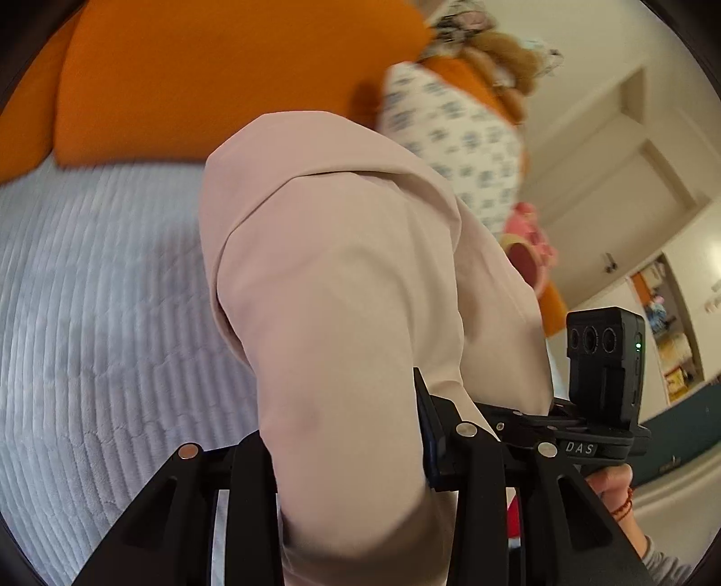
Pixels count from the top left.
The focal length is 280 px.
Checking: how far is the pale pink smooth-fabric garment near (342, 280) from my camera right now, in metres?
0.090 metres.
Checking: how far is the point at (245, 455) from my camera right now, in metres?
0.073 metres.
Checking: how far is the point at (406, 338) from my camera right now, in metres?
0.100 metres.
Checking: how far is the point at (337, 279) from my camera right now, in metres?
0.090 metres.
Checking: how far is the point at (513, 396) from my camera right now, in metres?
0.171 metres.
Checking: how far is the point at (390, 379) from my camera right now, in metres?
0.087 metres.
